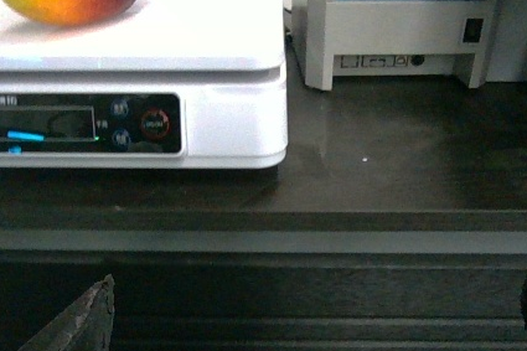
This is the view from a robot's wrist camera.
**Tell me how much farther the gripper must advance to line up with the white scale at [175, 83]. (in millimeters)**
207 millimeters

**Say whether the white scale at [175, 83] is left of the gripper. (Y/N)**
Y

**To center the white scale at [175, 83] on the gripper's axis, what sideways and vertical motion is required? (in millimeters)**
left by 65 millimeters; down by 27 millimeters

